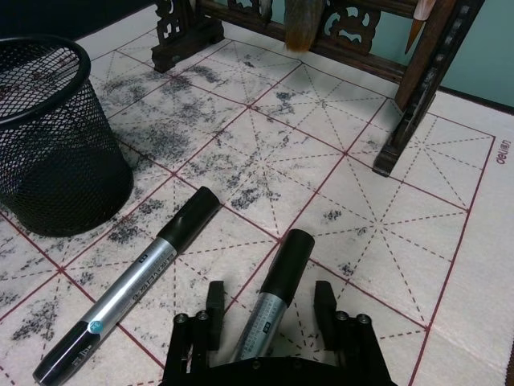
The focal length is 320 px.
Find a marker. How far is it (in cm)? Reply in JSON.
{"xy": [75, 347], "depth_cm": 15.8}
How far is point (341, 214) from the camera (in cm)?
22.4
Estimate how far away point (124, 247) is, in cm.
20.8
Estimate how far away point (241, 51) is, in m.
0.360
